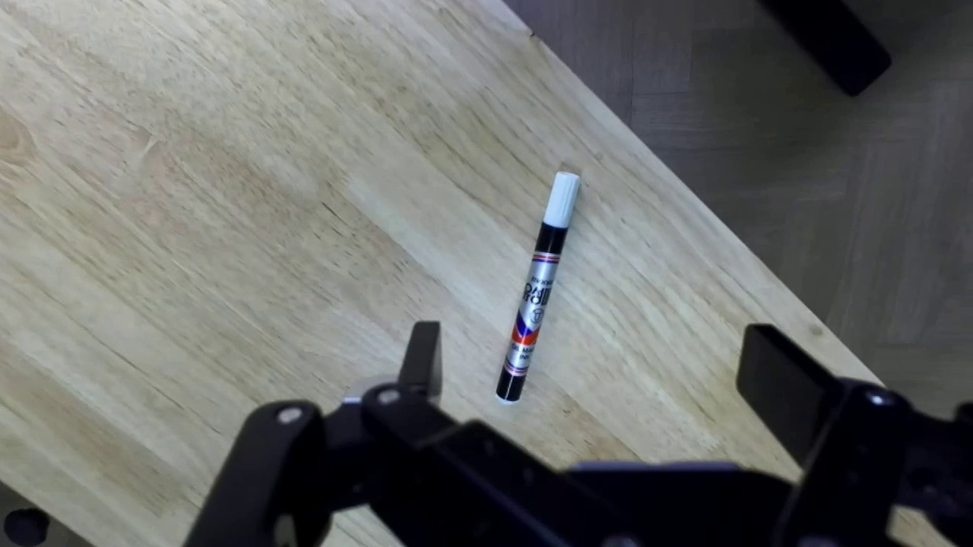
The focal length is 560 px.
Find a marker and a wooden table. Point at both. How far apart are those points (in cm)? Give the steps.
Marker: pixel (535, 292), depth: about 31.9 cm
Wooden table: pixel (250, 250), depth: about 34.6 cm
Difference in the image plane: about 17.7 cm
Depth difference = 34.6 - 31.9 = 2.7 cm
Distance = sqrt(difference in the image plane^2 + depth difference^2) = sqrt(17.7^2 + 2.7^2) = 17.9 cm
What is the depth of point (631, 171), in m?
0.305
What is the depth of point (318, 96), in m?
0.311
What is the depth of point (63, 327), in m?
0.382
